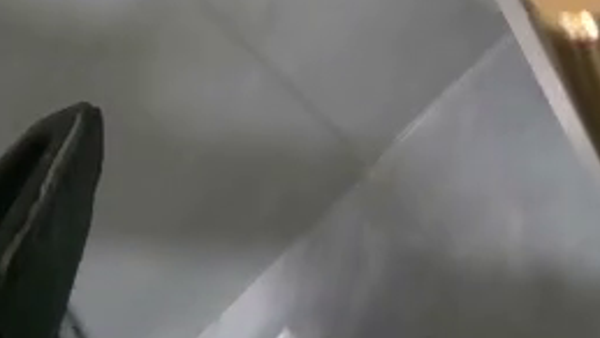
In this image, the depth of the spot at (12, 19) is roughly 0.578 m.
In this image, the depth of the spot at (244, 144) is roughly 0.768 m.
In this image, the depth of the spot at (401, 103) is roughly 0.833 m.
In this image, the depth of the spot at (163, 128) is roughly 0.710 m.
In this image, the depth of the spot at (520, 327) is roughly 0.747 m.
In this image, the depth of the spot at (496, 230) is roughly 0.802 m.
